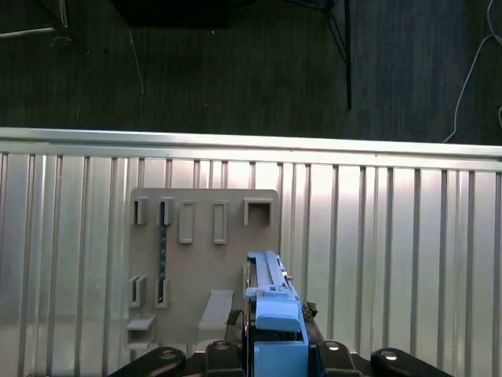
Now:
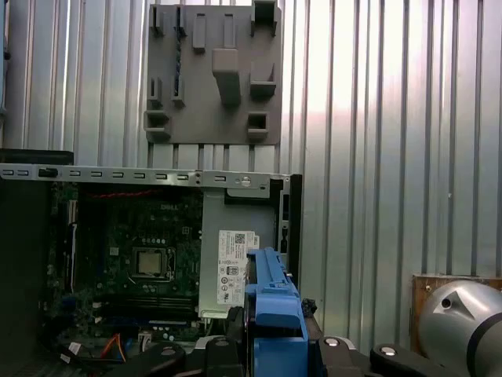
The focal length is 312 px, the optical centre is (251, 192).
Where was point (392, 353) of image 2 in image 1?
on the gripper
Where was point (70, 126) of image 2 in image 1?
[48, 228]
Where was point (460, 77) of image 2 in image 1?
[476, 174]
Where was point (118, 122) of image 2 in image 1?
[101, 224]
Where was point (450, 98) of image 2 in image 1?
[465, 197]
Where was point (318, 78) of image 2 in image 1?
[321, 175]
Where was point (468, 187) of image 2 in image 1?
[484, 295]
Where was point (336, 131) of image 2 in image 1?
[340, 234]
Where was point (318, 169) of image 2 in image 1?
[320, 276]
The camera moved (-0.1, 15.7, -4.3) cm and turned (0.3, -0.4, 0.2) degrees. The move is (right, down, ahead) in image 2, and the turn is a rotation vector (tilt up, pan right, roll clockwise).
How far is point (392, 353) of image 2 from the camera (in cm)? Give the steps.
In image 1: it moves with the camera, so can't triangulate
Estimated depth ≈ 10.1 cm
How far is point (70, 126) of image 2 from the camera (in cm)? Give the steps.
In image 1: (48, 228)
Lens distortion: small
With the camera's turn undone = (48, 228) rotated by (-0.3, 0.4, -0.2) degrees = (51, 230)
Parallax in y = 230 − 126 = 104 px
Pixels from centre = 230 − 192 = 38 px
Depth = (focal length × move down − pixels from centre × move ahead) / parallax = (312 × 15.7 − 38 × (-4.3)) / 104 = (4898.4 − (-163.4)) / 104 = 5061.8 / 104 = 48.7 cm
